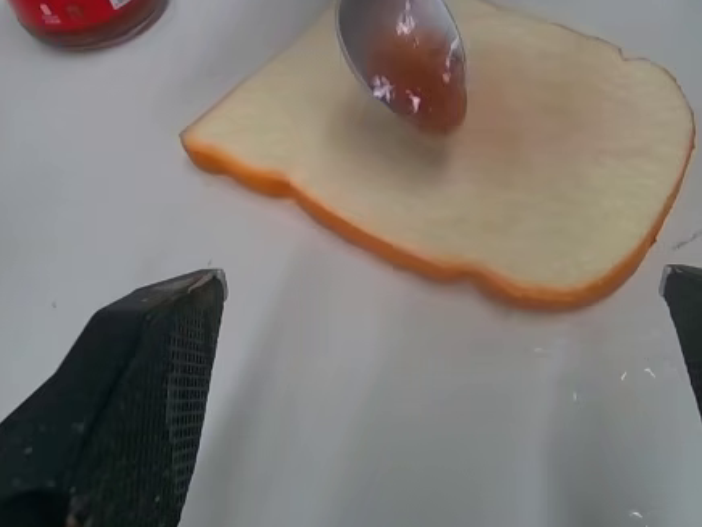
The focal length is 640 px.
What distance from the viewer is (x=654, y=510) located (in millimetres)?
139

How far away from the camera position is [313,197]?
7.16 inches

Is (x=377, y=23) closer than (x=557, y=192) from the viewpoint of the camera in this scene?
Yes

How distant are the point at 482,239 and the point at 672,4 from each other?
0.449ft

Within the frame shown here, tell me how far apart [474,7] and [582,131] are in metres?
0.065

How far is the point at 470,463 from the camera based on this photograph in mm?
149

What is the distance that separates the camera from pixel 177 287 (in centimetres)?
9.1

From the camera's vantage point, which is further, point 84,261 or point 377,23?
point 84,261

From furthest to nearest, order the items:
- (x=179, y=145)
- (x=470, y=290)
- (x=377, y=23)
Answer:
(x=179, y=145) → (x=470, y=290) → (x=377, y=23)

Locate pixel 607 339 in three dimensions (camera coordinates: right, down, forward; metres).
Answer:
(0.066, 0.020, 0.161)

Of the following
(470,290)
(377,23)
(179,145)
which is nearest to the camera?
(377,23)

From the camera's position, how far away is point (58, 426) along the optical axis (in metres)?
0.064

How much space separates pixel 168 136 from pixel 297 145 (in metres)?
0.055

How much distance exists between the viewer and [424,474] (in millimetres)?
149

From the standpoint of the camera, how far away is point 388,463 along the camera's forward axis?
0.152m

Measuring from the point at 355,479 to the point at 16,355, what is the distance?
0.101 meters

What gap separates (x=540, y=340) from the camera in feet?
0.534

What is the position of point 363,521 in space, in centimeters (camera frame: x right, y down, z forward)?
(0.3, 5.8, 14.6)

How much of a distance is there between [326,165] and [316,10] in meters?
0.094

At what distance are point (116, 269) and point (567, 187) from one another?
13.3cm

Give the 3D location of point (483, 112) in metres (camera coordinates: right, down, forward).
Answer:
(0.040, -0.046, 0.190)

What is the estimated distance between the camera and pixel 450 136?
0.186 meters

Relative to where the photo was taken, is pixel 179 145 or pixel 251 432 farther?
pixel 179 145
